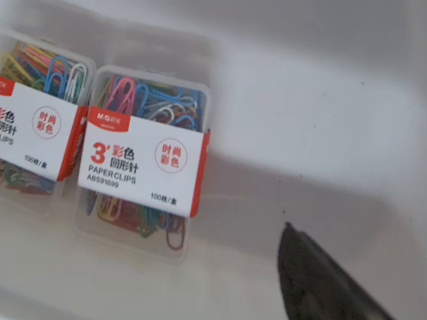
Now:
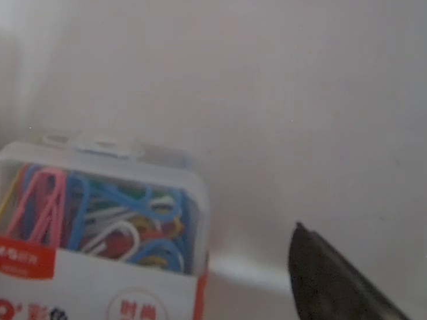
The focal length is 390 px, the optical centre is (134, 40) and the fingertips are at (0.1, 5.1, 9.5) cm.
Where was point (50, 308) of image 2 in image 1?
[125, 148]
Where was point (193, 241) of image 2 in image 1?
[201, 118]
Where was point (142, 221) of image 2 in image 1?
[176, 107]
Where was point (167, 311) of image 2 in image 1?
[187, 151]
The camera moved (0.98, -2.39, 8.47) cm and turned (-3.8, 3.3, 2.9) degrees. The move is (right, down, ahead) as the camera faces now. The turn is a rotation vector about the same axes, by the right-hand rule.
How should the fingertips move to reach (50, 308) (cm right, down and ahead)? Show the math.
Match in image 1: (125, 148)
Lens distortion: small
With the camera's turn undone = (125, 148) rotated by (3.8, -3.3, -2.9) degrees = (108, 122)
Disparity in y = 122 - 308 = -186 px
Pixels from centre = 122 - 40 = 82 px
Depth = (focal length * move down - pixels from centre * move ahead) / disparity = (390 * (-2.39) - 82 * 8.47) / (-186) = (-932.1 - 694.54) / (-186) = -1626.64 / (-186) = 8.7 cm
Right of the camera ≈ -1.9 cm
Down from the camera ≈ 5.6 cm
From the fingertips = (right, down, depth) - fingertips = (-1.9, 5.6, 8.7) - (0.1, 5.1, 9.5) = (-2.0, 0.5, -0.8) cm
If I closed now, would that point be between the fingertips? yes
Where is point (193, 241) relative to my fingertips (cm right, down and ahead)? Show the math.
Match in image 1: (201, 118)
Lens distortion: small
With the camera's turn undone = (201, 118) rotated by (3.8, -3.3, -2.9) degrees = (181, 88)
Disparity in y = 88 - 241 = -153 px
Pixels from centre = 88 - 40 = 48 px
Depth = (focal length * move down - pixels from centre * move ahead) / disparity = (390 * (-2.39) - 48 * 8.47) / (-153) = (-932.1 - 406.56) / (-153) = -1338.66 / (-153) = 8.7 cm
Right of the camera ≈ 1.3 cm
Down from the camera ≈ 4.2 cm
From the fingertips = (right, down, depth) - fingertips = (1.3, 4.2, 8.7) - (0.1, 5.1, 9.5) = (1.2, -0.9, -0.8) cm
If I closed now, would that point be between the fingertips? maybe
